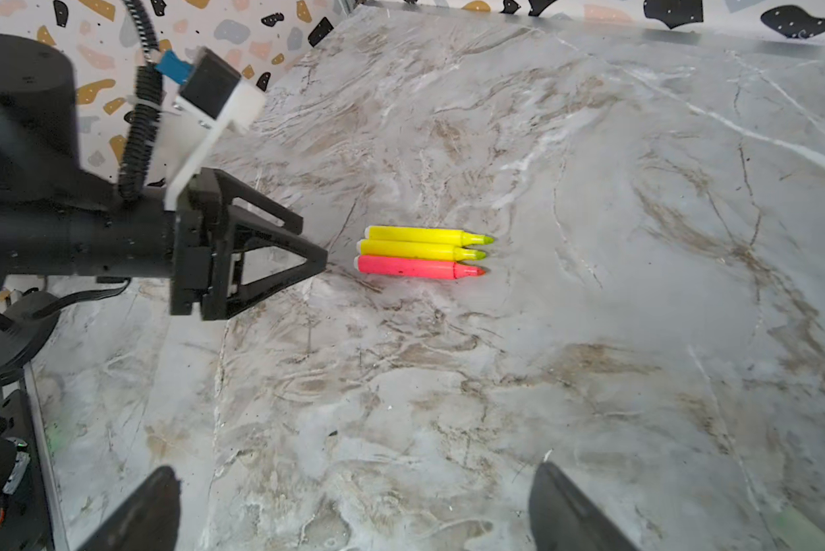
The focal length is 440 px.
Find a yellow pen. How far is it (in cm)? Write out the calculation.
Position in the image: (415, 250)
Edge pixels: (358, 246), (486, 255)
Size in the image = √((486 − 358)² + (255 − 246)²) = 128 px
True size ≈ 11.9 cm
Distance = focal length × true size ÷ size in the image = 440 × 11.9 ÷ 128 = 40.9 cm
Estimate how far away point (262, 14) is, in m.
0.76
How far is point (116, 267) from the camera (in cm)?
27.1
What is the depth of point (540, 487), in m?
0.09
